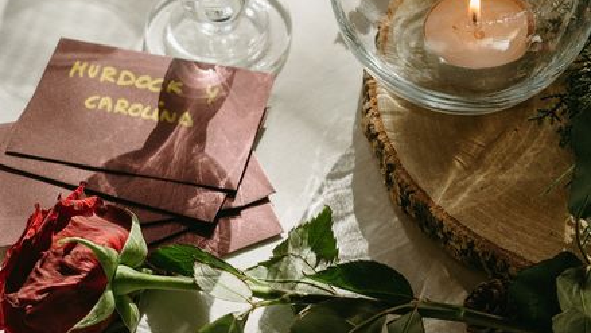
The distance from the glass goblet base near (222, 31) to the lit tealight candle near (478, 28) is 121 millimeters.
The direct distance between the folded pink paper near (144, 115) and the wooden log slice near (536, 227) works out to 165 millimeters.
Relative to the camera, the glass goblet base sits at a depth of 629 millimeters.
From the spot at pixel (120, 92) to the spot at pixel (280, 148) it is 69 millimeters.
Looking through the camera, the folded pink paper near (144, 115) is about 590 millimeters away.
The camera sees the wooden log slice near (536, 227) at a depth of 549 millimeters.
